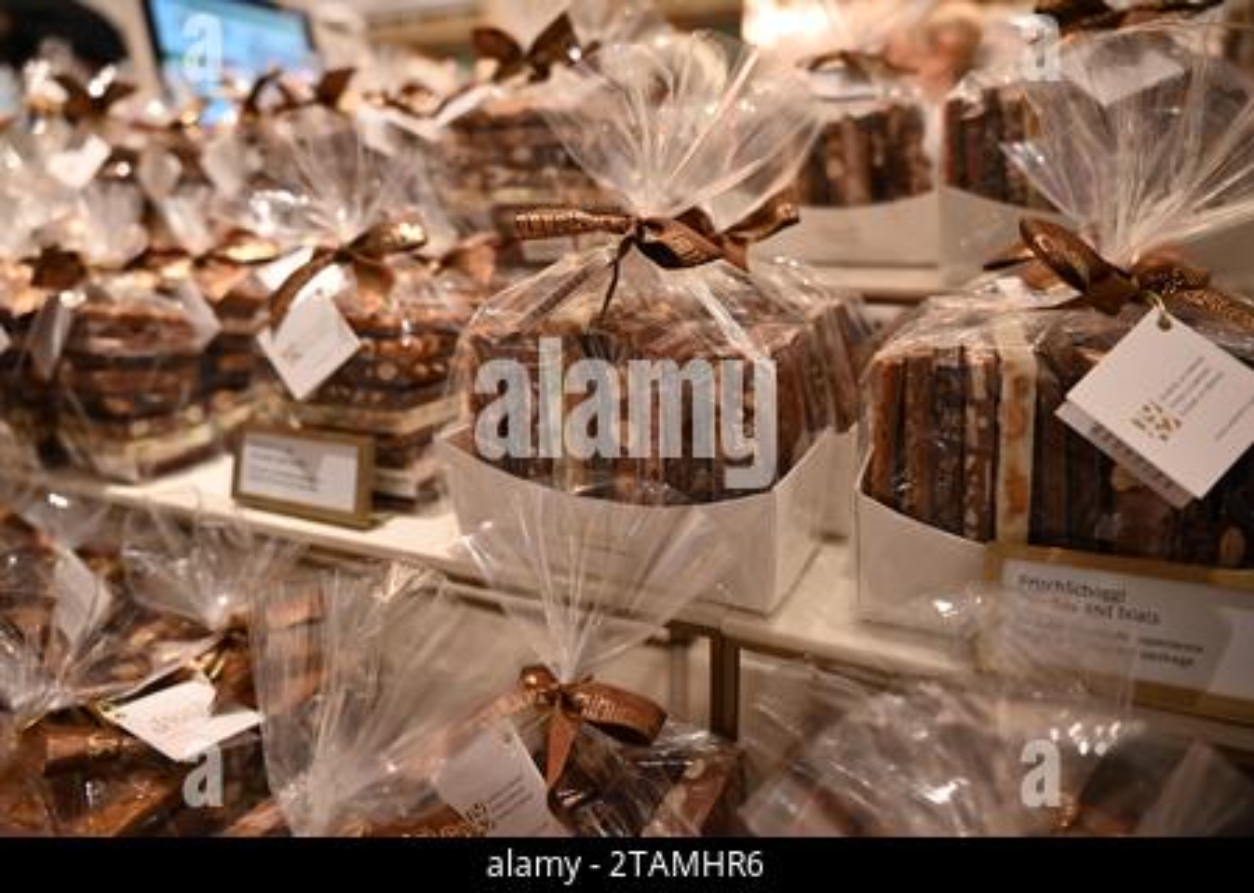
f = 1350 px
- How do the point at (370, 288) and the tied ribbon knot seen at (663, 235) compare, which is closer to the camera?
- That's the tied ribbon knot seen at (663, 235).
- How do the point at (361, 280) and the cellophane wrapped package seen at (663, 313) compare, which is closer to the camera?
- That's the cellophane wrapped package seen at (663, 313).
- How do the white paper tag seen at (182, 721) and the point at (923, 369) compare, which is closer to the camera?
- That's the point at (923, 369).
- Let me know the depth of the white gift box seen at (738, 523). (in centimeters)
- 59.3 cm, roughly.
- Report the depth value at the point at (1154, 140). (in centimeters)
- The camera is 59.9 cm from the point at (1154, 140).
